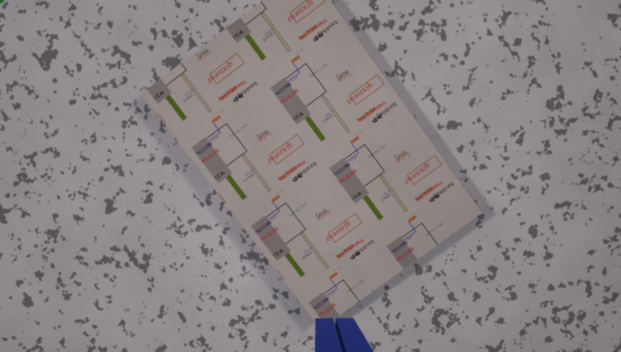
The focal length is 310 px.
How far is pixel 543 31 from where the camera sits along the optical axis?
0.732ft

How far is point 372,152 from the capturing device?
0.219 meters

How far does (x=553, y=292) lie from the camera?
0.768 ft

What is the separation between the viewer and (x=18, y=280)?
234 millimetres

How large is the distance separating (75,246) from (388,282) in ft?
0.782

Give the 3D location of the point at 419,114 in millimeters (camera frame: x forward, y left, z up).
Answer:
(227, -81, 45)

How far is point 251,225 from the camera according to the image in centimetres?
22.2

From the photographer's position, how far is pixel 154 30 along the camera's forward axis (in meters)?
0.223

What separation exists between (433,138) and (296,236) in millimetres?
123

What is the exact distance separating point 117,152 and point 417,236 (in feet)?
0.751

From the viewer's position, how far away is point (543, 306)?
0.770 feet

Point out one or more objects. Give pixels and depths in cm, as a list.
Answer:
- book [313, 152]: 21.9 cm

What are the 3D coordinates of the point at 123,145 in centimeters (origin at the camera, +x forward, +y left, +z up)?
(22.8, 13.9, 2.3)

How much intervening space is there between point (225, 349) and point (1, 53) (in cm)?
27.4

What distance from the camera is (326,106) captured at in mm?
217
